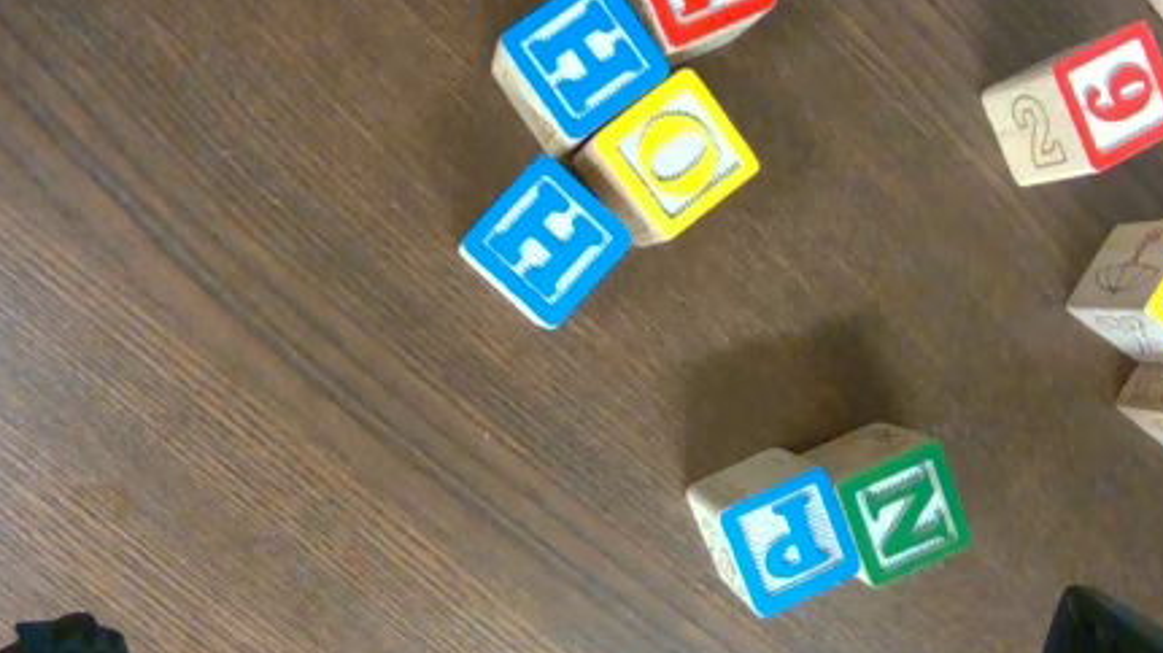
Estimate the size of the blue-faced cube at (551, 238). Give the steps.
Actual size ≈ 3.1 cm
Opposite edges: (502, 293), (590, 195)
Size in the image = √((590 - 502)² + (293 - 195)²) = 132 px
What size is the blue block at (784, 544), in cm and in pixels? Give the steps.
Actual size ≈ 2.9 cm
Opposite edges: (738, 562), (844, 523)
Size in the image = √((844 - 738)² + (562 - 523)²) = 113 px
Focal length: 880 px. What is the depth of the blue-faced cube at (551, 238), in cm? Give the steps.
Depth = focal length × actual size / size in the image = 880 × 3.1 / 132 = 20.7 cm
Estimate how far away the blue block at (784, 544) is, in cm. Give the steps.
Depth = focal length × actual size / size in the image = 880 × 2.9 / 113 = 22.6 cm
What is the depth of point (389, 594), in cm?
23.5
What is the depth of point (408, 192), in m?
0.230
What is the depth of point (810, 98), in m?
0.243
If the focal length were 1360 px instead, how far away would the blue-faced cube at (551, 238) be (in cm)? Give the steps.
Depth = focal length × actual size / size in the image = 1360 × 3.1 / 132 = 31.9 cm
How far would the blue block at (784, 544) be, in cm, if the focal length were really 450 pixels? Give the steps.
Depth = focal length × actual size / size in the image = 450 × 2.9 / 113 = 11.5 cm
